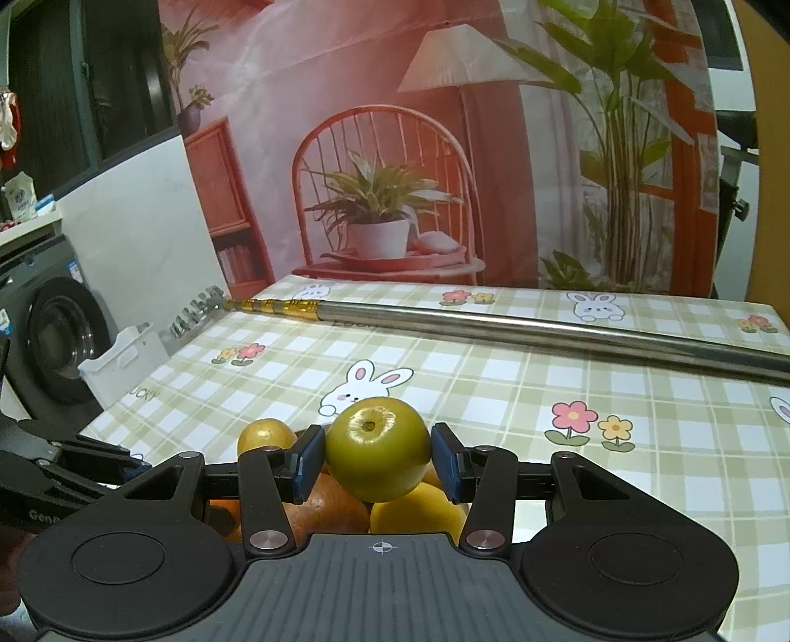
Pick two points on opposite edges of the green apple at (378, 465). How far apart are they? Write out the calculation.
True span ≈ 3.8 cm
Edge pixels: (378, 397), (378, 502)
Span in pixels = 502 − 397 = 105 px
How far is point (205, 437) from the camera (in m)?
0.362
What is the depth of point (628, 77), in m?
0.404
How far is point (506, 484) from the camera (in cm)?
7.7
